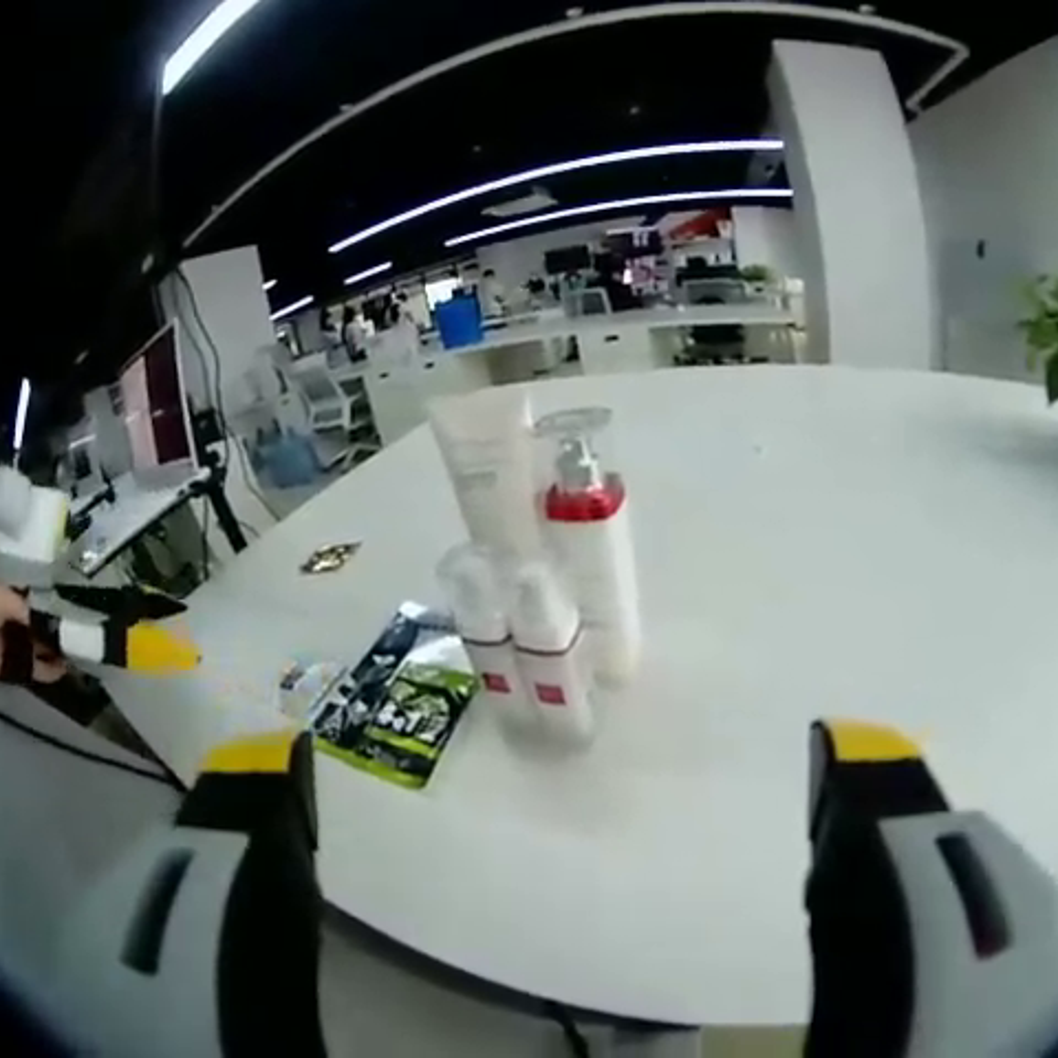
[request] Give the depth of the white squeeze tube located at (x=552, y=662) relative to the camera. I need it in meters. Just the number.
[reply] 0.209
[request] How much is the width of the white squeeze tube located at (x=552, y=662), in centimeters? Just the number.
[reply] 3.1
